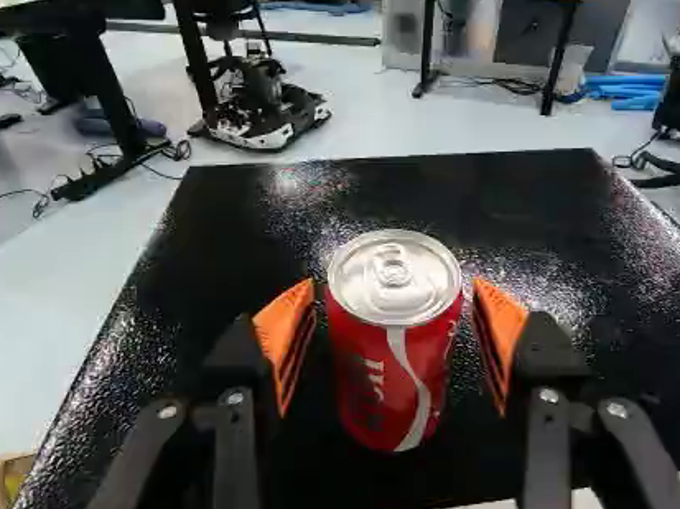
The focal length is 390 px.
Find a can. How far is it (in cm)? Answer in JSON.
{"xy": [394, 280], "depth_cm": 15.7}
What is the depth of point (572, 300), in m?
0.28
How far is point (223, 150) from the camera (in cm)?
212.0
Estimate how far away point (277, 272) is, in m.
0.30
